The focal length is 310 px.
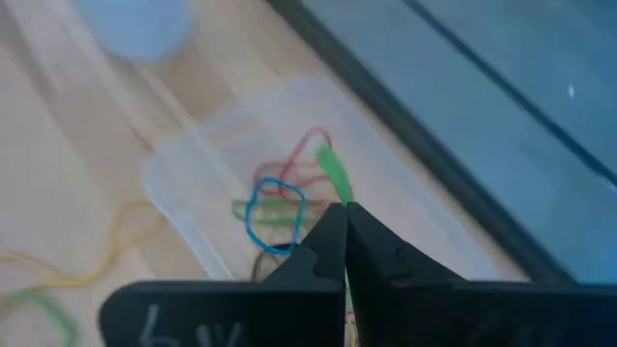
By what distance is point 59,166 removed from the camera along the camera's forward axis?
0.25 metres

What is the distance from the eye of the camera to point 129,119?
27.3 cm

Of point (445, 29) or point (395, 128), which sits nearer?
point (395, 128)

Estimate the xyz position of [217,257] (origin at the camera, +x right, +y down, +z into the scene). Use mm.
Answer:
(-69, 65, 242)

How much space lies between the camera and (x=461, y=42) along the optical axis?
37.1cm

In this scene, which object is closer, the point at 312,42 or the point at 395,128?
the point at 395,128

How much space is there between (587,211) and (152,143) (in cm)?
41.8

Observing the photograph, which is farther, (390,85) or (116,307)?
(390,85)

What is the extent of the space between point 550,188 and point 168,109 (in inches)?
14.89

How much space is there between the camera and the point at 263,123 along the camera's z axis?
0.29 metres

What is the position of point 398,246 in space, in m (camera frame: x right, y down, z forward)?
(0.022, 0.017, 0.075)

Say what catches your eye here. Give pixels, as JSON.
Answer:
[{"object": "green rubber band", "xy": [332, 173]}]

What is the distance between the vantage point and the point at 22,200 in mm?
236

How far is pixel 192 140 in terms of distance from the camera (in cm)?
27.5

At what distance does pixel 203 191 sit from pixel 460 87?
0.29 metres

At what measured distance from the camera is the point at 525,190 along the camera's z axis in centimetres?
30.7

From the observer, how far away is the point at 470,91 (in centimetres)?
34.4

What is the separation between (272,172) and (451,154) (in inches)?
6.98
